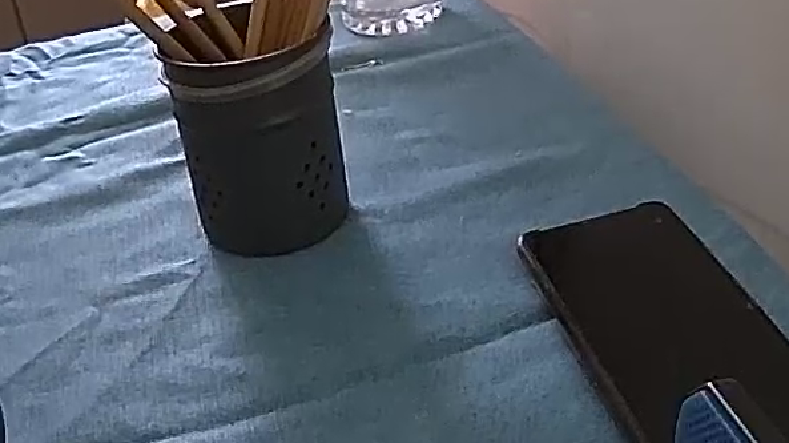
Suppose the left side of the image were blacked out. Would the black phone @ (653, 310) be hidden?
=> No
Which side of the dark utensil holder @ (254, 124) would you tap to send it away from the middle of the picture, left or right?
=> Right
